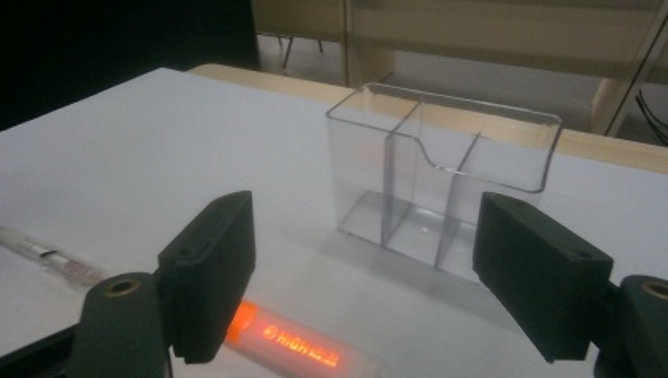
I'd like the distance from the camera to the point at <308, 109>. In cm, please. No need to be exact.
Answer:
45 cm
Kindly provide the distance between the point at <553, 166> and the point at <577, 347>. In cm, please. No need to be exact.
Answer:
31 cm
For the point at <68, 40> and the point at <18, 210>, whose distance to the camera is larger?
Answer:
The point at <68, 40>
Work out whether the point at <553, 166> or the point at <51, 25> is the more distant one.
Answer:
The point at <51, 25>
